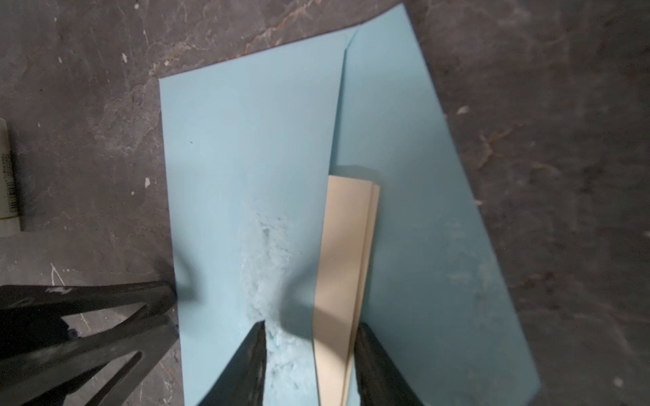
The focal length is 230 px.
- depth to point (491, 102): 0.072 meters
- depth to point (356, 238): 0.088 meters
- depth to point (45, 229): 0.198 meters
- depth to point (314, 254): 0.099 meters
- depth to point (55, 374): 0.087 meters
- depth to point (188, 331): 0.138 meters
